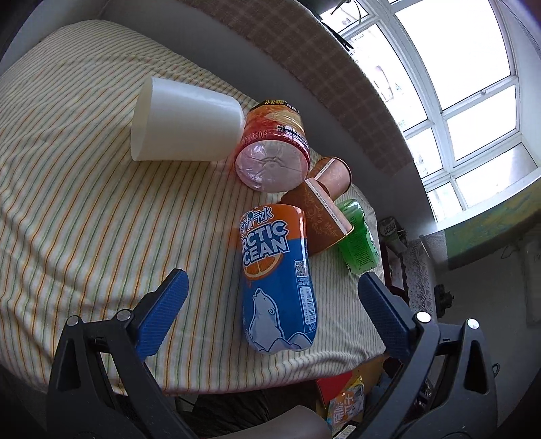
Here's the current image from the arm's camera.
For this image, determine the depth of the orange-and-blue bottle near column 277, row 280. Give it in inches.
6.1 inches.

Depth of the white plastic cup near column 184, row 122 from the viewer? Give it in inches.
5.5 inches.

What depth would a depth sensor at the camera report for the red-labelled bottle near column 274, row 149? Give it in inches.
8.0 inches.

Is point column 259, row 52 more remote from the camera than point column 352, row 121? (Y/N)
N.

